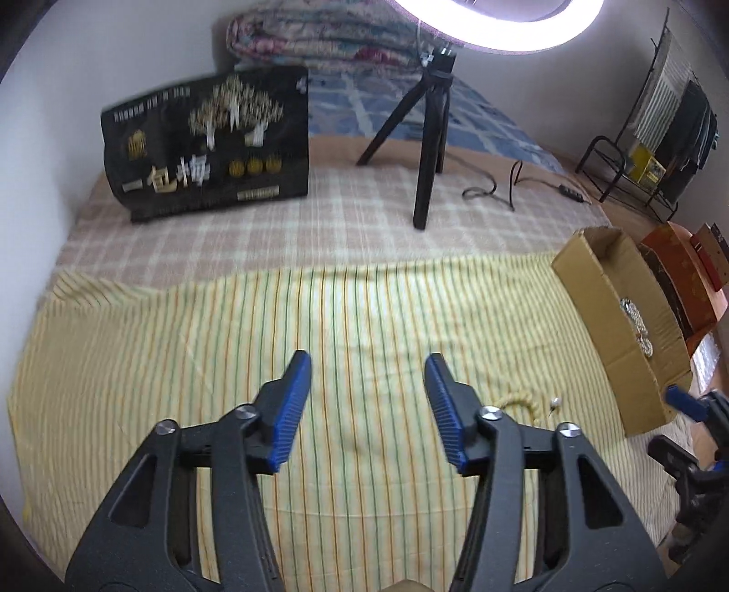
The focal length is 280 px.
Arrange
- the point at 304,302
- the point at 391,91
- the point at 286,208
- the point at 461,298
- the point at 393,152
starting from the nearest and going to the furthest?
the point at 304,302 → the point at 461,298 → the point at 286,208 → the point at 393,152 → the point at 391,91

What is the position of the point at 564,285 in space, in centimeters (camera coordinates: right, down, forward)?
(24.5, -0.2, 28.2)

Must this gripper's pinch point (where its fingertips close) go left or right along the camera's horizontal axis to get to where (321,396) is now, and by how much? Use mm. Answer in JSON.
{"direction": "left", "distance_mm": 31}

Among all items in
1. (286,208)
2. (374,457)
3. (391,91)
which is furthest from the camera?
(391,91)

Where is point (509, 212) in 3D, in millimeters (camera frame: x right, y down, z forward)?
(204, -107, 353)

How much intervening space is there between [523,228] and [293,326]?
12.65 inches

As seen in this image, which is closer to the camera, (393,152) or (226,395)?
(226,395)

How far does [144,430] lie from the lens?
13.9 cm

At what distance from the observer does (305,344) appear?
0.206m

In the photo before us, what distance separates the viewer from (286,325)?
0.211m

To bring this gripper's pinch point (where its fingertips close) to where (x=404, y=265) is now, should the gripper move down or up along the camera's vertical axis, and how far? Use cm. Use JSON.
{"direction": "up", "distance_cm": 5.5}

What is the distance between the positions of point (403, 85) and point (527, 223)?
2.271 feet

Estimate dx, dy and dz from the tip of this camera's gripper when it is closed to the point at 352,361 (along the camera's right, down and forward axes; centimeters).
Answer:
(-0.9, 2.0, 7.3)

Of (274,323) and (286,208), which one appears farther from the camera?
(286,208)

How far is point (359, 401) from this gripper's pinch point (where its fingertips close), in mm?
73

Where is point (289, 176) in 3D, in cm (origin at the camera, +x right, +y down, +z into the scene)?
(-8.1, -11.9, 27.6)

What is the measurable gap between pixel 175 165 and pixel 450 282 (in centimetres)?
30.5

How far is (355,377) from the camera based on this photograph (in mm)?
197

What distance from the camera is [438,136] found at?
26.0cm

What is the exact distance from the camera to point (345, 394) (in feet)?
0.620

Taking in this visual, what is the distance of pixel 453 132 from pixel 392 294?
48.7cm

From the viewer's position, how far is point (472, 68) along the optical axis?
1105mm

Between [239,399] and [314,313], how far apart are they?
0.089m

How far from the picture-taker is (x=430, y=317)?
0.765 ft

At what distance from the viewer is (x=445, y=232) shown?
302mm

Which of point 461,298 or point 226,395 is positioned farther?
point 461,298

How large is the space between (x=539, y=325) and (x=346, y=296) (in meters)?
0.196
